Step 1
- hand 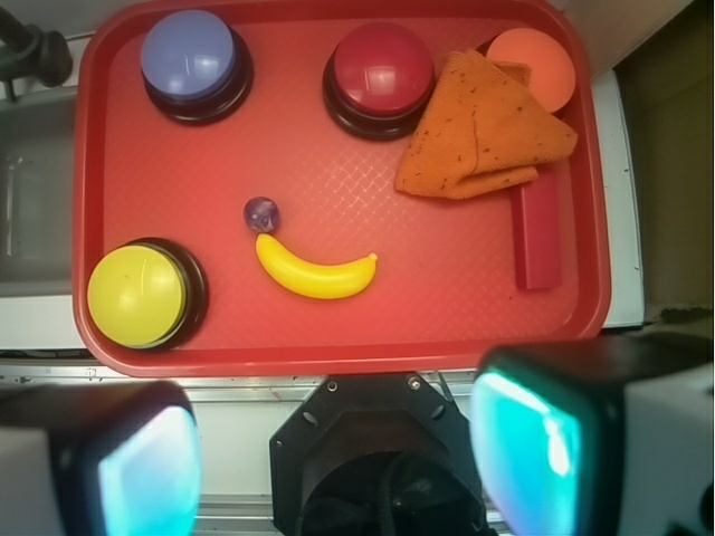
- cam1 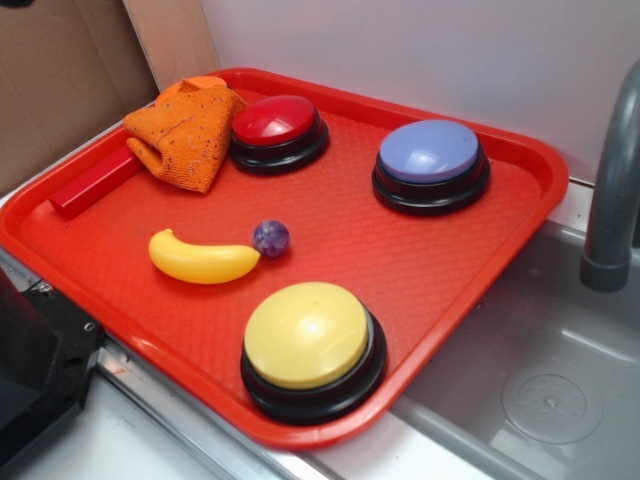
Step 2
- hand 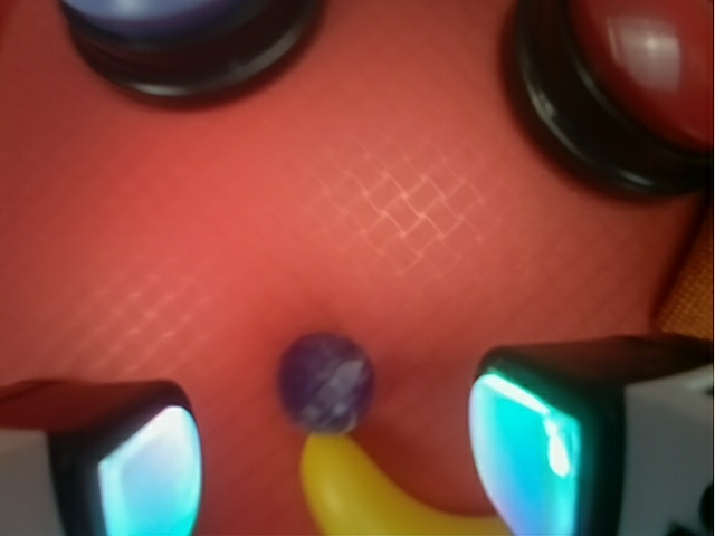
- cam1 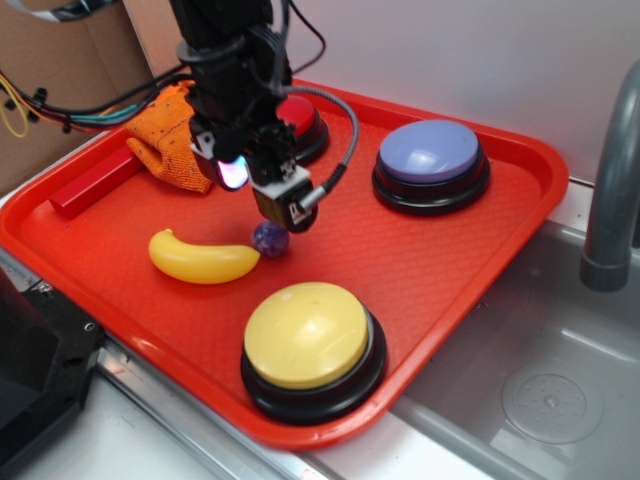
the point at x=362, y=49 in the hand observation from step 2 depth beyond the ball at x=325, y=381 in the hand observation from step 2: 27 millimeters
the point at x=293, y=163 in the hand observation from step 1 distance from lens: 281 millimeters
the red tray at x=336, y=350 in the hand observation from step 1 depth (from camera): 273 millimeters
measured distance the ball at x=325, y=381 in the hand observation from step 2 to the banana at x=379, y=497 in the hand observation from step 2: 36 millimeters
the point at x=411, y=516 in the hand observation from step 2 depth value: 92 millimeters
